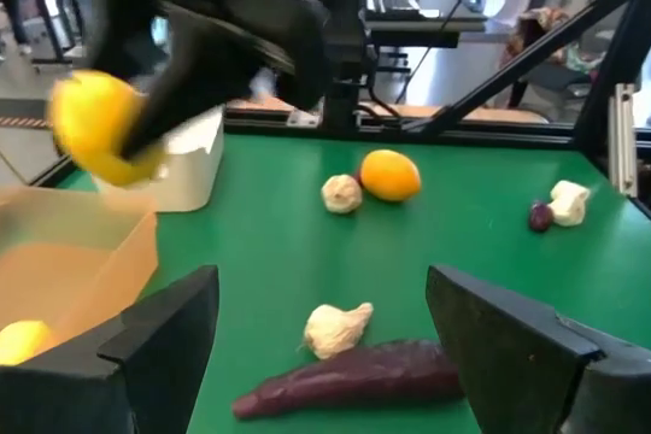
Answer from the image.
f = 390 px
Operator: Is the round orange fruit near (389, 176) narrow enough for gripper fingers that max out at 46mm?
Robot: No
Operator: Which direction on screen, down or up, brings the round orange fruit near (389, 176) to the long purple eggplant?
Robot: Down
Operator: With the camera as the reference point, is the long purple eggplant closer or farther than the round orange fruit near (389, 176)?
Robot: Closer
